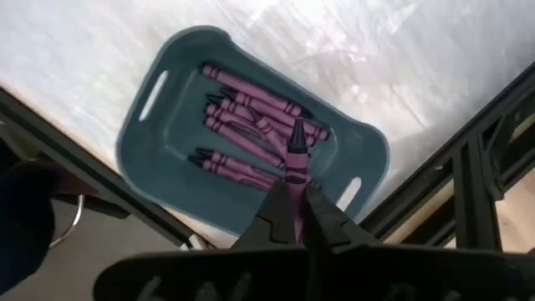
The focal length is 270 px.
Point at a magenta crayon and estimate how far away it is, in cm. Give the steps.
Position in the image: (212, 72)
Endpoints: (203, 68), (310, 117)
Apparent size = √((310 − 203)² + (117 − 68)²) = 118 px
Physical size ≈ 8.9 cm
Distance from the camera = focal length × physical size / apparent size = 270 × 8.9 / 118 = 20.4 cm
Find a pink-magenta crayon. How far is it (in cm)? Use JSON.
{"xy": [214, 124], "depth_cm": 20.3}
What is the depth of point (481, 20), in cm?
22.4
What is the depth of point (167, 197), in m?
0.171
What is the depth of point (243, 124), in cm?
20.4
